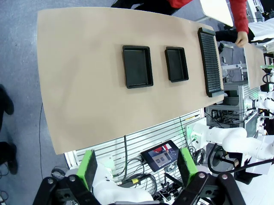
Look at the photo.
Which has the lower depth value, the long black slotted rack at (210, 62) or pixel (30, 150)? The long black slotted rack at (210, 62)
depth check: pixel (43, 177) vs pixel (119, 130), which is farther Pixel (43, 177)
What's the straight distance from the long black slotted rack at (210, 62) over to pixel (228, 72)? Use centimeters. Roughly 224.4 cm
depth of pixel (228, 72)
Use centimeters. Roughly 267.6 cm
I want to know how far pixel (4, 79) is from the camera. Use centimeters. Roughly 104.2 cm
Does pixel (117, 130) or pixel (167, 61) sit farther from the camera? Pixel (167, 61)
